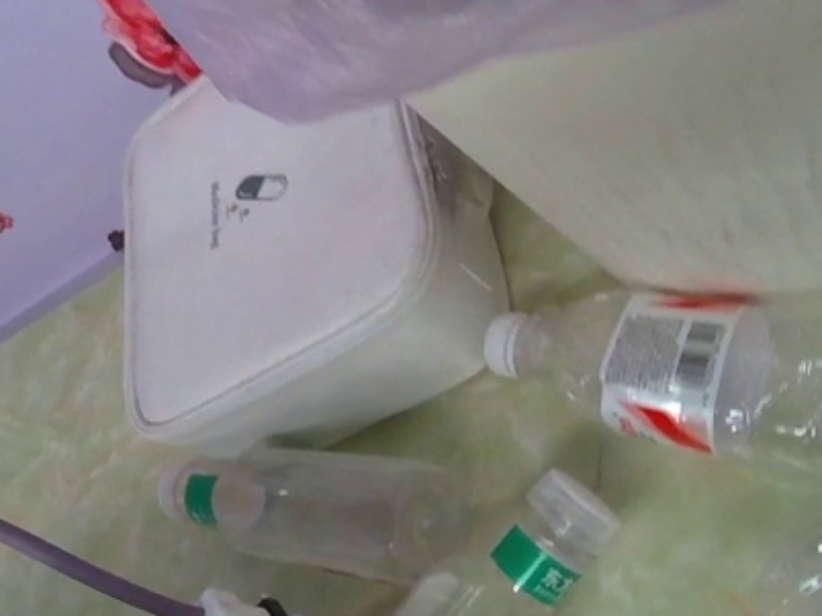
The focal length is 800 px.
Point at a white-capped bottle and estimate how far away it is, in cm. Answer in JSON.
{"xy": [344, 512], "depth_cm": 39.2}
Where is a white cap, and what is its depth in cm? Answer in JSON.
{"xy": [499, 342], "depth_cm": 38.8}
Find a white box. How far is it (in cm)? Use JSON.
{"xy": [317, 283], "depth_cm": 40.8}
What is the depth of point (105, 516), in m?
0.604
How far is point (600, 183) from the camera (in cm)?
25.4
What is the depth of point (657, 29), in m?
0.170
